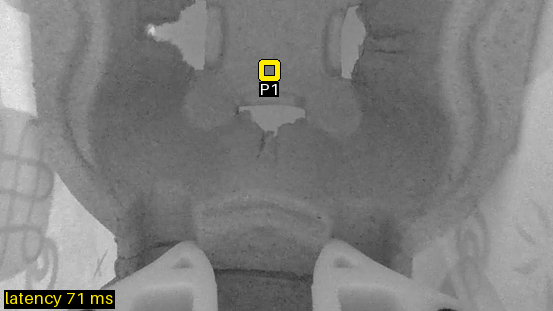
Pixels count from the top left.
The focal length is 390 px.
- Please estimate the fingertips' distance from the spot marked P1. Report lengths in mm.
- 55 mm
